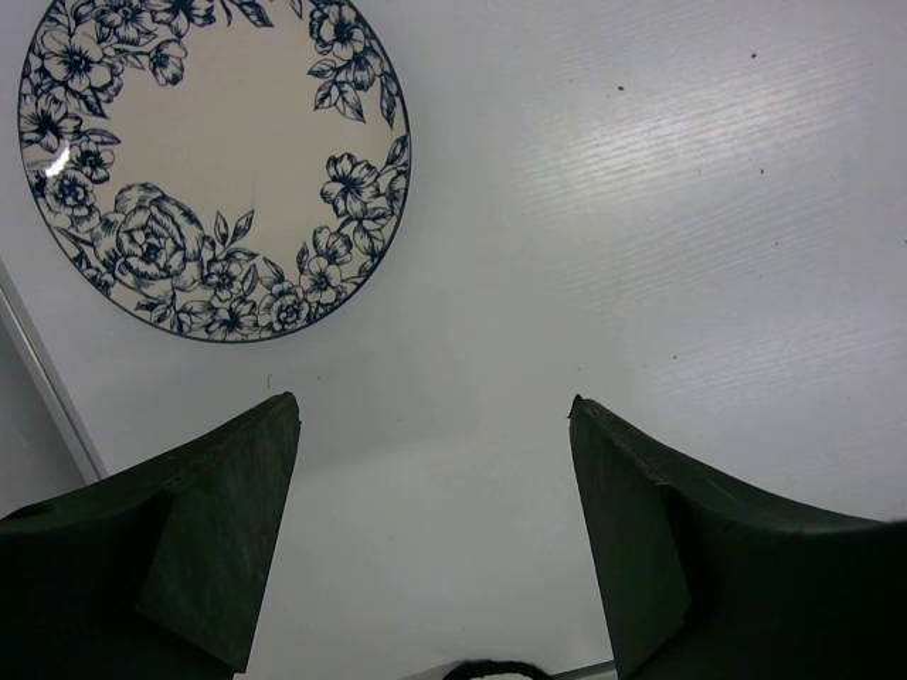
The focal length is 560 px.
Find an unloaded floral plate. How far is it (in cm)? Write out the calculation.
Position in the image: (214, 157)
Edges: (24, 172), (410, 172)
Span in the image = 410 - 24 = 386 px
Physical span ~ 22.0 cm
Distance from the camera = focal length * physical span / span in the image = 560 * 22.0 / 386 = 31.9 cm
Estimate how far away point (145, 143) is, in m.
0.318
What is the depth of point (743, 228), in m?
0.330
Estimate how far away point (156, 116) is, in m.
0.316
